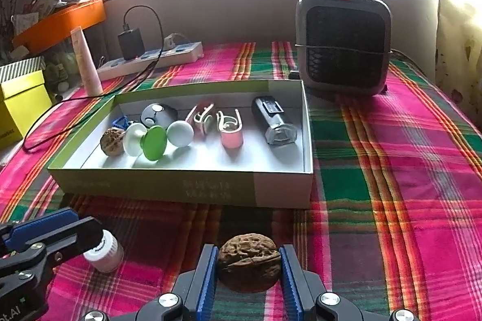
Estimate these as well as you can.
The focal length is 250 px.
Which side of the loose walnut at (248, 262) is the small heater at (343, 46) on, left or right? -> right
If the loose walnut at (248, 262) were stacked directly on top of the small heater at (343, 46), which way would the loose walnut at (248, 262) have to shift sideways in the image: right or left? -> right
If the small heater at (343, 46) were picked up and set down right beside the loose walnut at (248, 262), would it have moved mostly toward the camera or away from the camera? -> toward the camera
